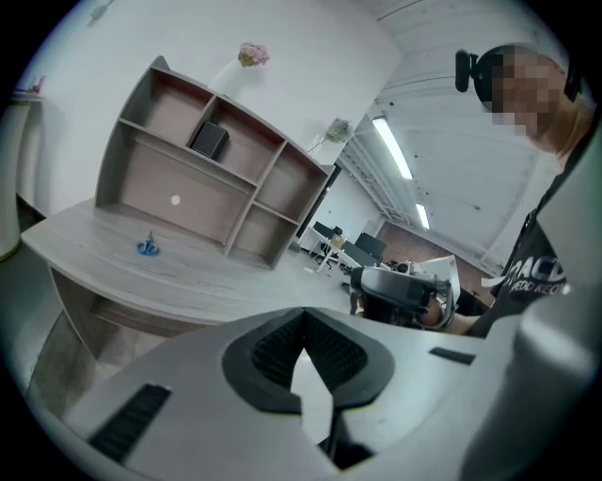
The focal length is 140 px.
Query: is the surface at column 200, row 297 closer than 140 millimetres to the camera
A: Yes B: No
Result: B
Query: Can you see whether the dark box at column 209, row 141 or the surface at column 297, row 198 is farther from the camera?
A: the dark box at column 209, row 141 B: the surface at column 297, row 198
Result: B
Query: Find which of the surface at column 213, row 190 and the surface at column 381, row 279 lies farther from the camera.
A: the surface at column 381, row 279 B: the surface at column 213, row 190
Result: B
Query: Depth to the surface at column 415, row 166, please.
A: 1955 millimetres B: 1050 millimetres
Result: A
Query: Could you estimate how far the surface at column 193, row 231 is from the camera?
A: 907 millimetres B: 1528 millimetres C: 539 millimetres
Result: C
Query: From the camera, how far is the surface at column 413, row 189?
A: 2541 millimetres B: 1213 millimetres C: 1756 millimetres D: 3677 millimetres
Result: A
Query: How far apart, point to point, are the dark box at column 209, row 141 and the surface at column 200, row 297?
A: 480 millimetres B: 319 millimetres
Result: A
